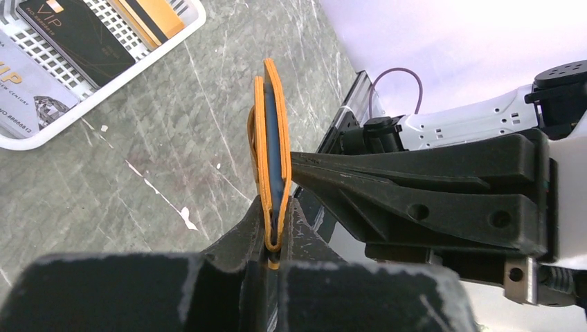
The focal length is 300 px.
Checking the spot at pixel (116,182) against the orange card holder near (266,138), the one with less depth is the orange card holder near (266,138).
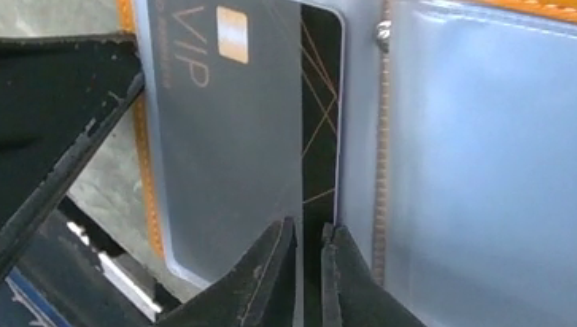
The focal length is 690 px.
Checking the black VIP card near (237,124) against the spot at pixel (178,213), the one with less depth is the black VIP card near (237,124).
